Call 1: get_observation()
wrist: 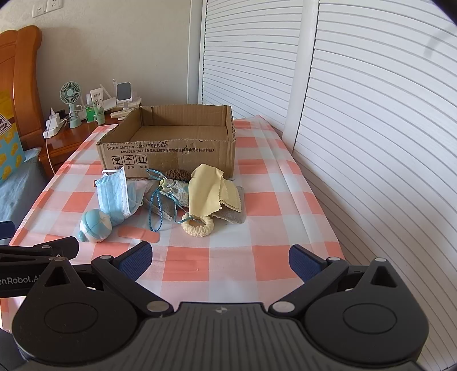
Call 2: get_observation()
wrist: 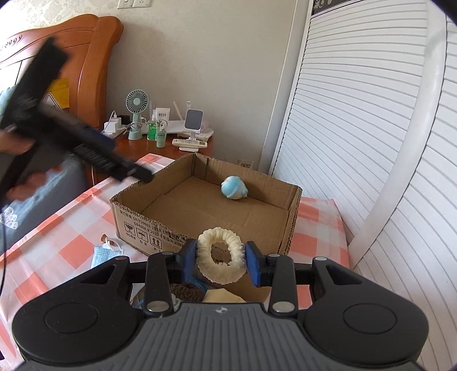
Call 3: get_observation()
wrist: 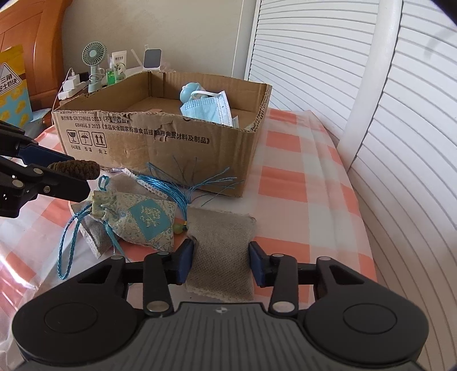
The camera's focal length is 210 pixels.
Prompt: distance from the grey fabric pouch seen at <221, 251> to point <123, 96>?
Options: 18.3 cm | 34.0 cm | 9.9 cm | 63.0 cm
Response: 34.0 cm

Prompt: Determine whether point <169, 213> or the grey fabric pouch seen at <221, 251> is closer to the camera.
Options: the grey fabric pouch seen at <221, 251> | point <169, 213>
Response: the grey fabric pouch seen at <221, 251>

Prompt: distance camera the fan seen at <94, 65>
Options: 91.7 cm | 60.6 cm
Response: 60.6 cm

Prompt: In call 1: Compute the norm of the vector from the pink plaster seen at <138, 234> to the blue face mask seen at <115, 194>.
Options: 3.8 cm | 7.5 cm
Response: 7.5 cm

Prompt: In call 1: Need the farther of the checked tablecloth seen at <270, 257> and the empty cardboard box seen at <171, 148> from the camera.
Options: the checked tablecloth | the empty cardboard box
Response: the empty cardboard box

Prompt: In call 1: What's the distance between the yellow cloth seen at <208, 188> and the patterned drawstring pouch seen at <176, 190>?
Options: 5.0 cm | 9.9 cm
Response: 5.0 cm

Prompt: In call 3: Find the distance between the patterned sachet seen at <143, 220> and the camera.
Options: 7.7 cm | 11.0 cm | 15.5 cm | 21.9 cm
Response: 15.5 cm

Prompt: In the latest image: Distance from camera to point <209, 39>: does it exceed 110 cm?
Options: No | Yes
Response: No

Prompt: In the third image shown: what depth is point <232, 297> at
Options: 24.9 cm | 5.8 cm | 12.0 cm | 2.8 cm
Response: 12.0 cm

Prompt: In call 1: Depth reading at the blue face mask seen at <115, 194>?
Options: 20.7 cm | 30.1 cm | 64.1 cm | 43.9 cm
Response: 30.1 cm

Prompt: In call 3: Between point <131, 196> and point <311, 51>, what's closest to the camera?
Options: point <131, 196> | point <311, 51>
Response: point <131, 196>

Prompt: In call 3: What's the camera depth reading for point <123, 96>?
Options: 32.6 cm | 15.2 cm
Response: 32.6 cm

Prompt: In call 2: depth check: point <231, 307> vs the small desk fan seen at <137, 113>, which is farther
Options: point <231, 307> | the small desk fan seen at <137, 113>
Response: the small desk fan seen at <137, 113>

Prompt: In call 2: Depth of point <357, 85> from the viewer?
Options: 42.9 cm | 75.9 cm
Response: 42.9 cm

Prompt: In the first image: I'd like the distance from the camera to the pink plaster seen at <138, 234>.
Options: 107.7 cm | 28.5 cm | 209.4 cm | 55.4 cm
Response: 28.5 cm

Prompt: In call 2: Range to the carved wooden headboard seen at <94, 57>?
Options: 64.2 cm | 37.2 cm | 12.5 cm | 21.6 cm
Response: 64.2 cm

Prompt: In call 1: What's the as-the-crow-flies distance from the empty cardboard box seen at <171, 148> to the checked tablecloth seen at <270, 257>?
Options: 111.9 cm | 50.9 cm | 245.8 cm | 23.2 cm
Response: 23.2 cm

